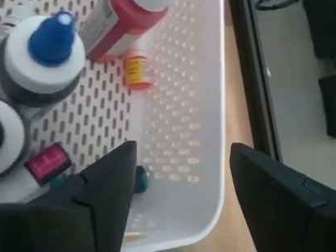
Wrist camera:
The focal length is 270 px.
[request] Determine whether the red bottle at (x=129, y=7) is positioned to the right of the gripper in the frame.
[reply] nope
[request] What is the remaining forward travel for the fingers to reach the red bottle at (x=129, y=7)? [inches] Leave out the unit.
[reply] 2.2
